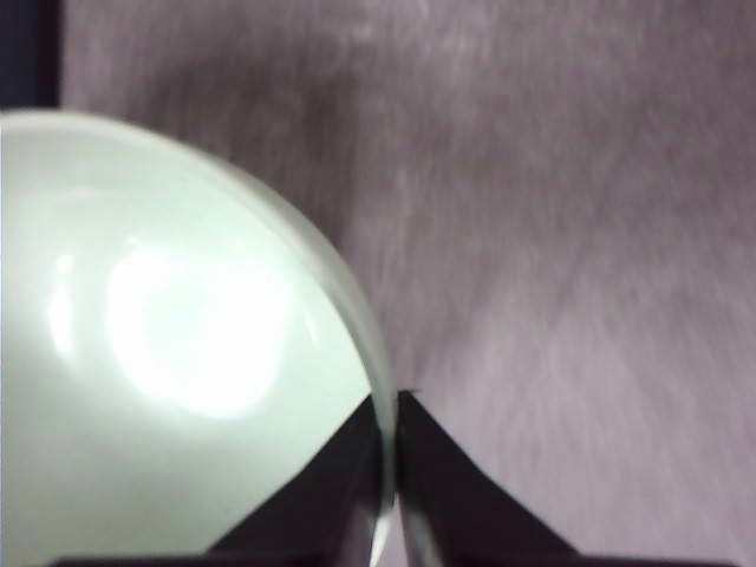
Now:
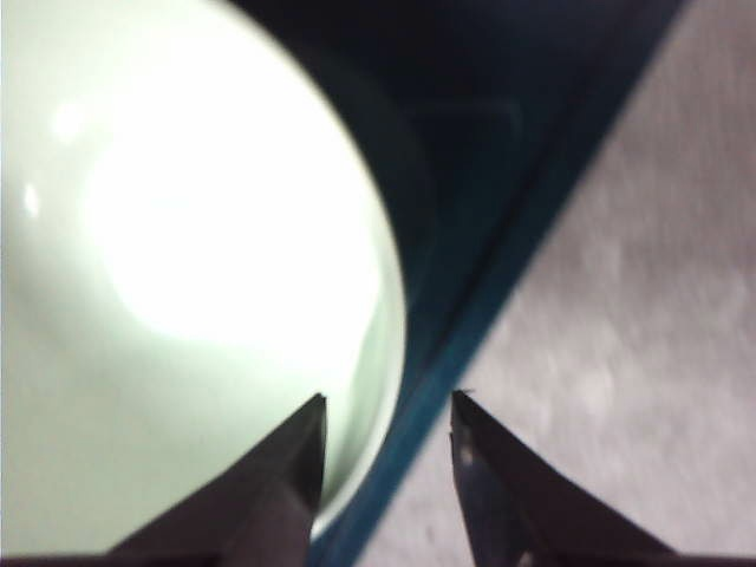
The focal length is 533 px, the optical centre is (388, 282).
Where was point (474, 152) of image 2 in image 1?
out of view
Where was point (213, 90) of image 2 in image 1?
out of view
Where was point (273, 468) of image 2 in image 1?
on the gripper
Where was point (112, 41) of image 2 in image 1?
out of view
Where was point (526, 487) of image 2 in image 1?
on the gripper
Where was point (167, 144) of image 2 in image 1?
out of view
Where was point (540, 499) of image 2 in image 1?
on the gripper
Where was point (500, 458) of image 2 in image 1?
on the gripper
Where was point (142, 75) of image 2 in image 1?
out of view
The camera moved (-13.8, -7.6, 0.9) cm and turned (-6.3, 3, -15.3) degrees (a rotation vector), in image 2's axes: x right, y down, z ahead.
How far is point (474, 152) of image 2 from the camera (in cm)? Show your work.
Same point in image 1: out of view, so can't triangulate
Depth ~ 14.0 cm
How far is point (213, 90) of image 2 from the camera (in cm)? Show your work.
Same point in image 1: out of view, so can't triangulate
Depth ~ 13.5 cm
